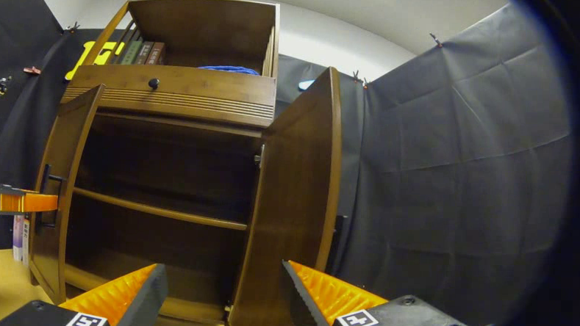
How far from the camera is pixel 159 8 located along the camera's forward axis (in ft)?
2.05

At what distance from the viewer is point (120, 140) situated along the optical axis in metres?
0.71

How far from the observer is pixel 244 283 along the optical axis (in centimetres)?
38.9

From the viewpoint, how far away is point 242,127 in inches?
19.88

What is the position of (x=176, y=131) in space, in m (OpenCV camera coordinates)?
(-0.281, -0.091, 0.538)

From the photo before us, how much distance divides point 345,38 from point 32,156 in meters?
2.70

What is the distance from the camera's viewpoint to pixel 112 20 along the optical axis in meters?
0.51

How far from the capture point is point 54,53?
2.152 ft

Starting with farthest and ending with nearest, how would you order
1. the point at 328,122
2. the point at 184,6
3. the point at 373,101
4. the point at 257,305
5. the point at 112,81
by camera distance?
the point at 373,101
the point at 184,6
the point at 112,81
the point at 257,305
the point at 328,122

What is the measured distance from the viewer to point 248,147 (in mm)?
638

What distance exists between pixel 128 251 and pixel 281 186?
2.419 ft

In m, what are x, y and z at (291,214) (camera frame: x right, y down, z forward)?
(0.004, 0.071, 0.282)

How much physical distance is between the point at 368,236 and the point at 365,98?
901 mm

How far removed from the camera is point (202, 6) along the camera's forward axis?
65.5 centimetres

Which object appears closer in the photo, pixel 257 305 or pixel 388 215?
pixel 257 305

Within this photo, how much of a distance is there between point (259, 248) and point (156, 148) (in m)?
0.61

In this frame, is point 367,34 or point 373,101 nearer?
point 373,101

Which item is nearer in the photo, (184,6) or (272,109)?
(272,109)

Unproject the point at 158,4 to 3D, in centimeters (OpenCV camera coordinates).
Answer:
(-44.1, -70.2, 60.3)

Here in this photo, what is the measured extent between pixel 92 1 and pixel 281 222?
2.74m

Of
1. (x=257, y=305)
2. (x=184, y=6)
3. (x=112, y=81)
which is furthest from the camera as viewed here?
(x=184, y=6)

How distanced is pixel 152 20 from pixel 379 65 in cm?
206.9

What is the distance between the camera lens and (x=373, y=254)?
97.6 cm
